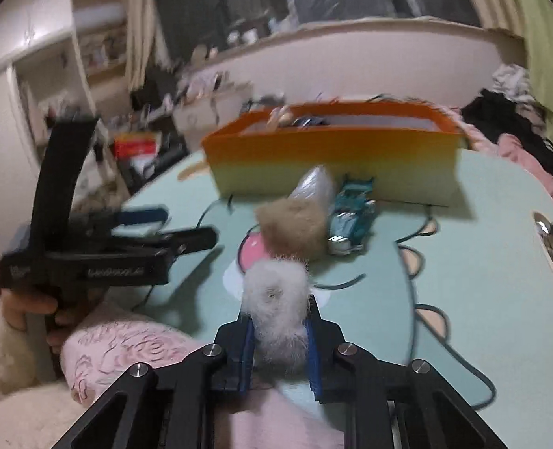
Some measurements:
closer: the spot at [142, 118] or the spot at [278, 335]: the spot at [278, 335]
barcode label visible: no
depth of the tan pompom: 15.3 centimeters
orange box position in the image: [333, 158]
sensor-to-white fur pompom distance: 10.2 centimeters
